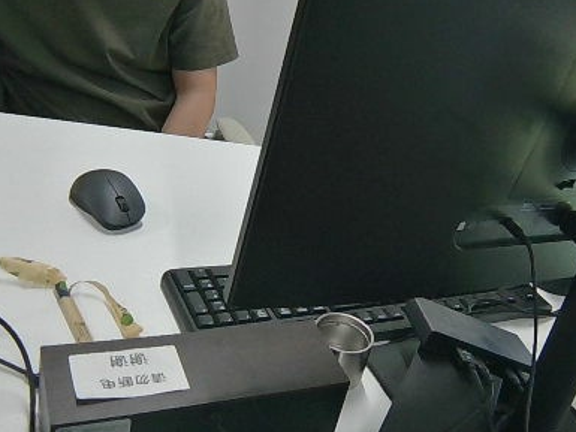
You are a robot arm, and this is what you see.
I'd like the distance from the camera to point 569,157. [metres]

0.533 m

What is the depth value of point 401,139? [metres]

0.461 m

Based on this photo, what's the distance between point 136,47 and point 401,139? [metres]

0.857 m

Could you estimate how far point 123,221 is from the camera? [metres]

0.801 m

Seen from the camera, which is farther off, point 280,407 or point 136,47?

point 136,47

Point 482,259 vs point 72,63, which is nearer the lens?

point 482,259

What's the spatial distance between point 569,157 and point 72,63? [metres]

0.906 m

